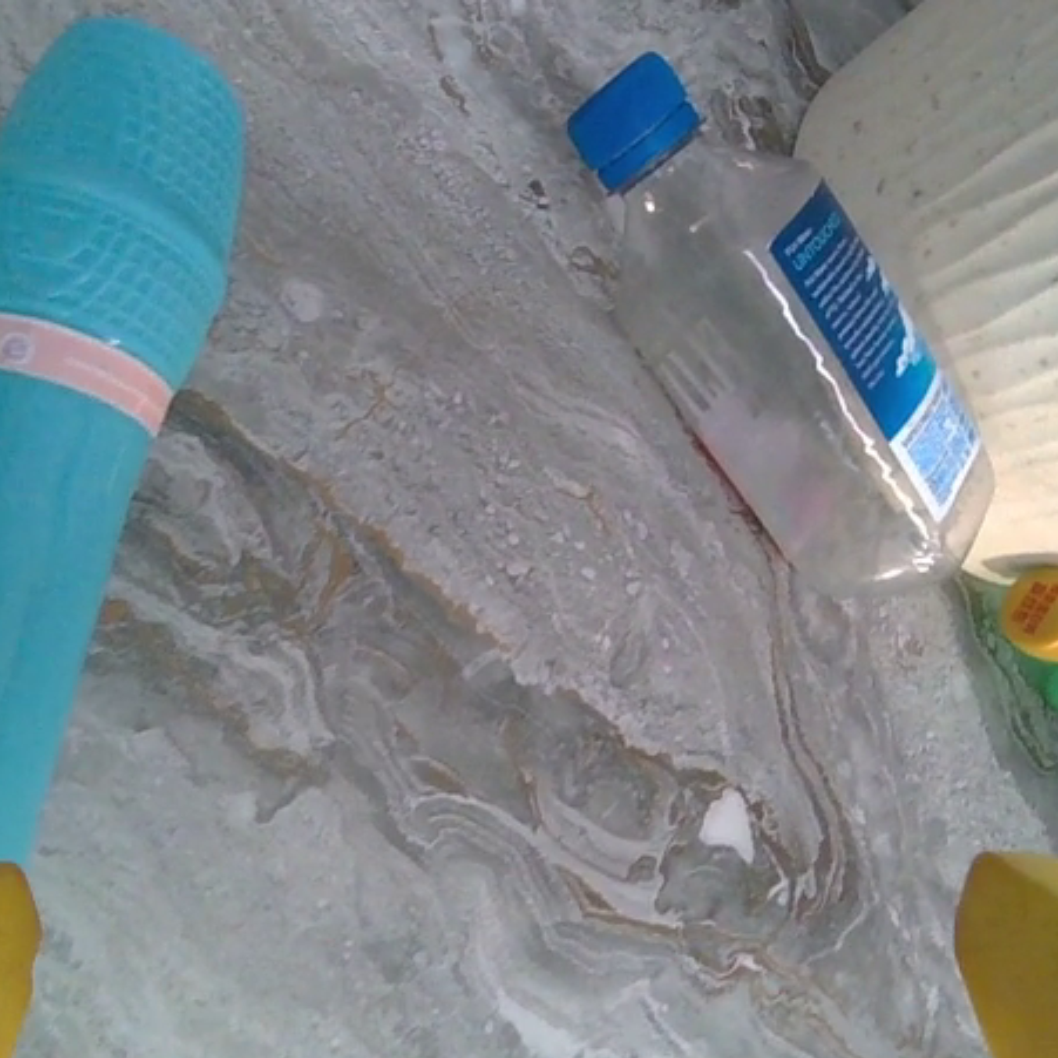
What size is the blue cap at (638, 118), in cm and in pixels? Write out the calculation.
Real size ~ 3.0 cm
Endpoints: (584, 161), (681, 84)
Apparent size = sqrt((681 - 584)**2 + (161 - 84)**2) = 124 px
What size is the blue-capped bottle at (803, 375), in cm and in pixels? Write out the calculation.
Real size ~ 16.0 cm
Endpoints: (607, 82), (939, 579)
Apparent size = sqrt((939 - 607)**2 + (579 - 82)**2) = 598 px
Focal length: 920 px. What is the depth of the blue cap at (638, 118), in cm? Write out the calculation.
Distance = focal length * real size / apparent size = 920 * 3.0 / 124 = 22.3 cm
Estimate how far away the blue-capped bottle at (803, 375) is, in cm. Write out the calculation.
Distance = focal length * real size / apparent size = 920 * 16.0 / 598 = 24.6 cm
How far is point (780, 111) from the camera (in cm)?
32.8
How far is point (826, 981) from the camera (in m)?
0.27
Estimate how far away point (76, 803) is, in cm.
17.1
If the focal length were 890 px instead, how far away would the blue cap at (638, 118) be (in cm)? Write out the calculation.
Distance = focal length * real size / apparent size = 890 * 3.0 / 124 = 21.5 cm
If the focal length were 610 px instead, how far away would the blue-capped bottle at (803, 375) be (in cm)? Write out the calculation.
Distance = focal length * real size / apparent size = 610 * 16.0 / 598 = 16.3 cm
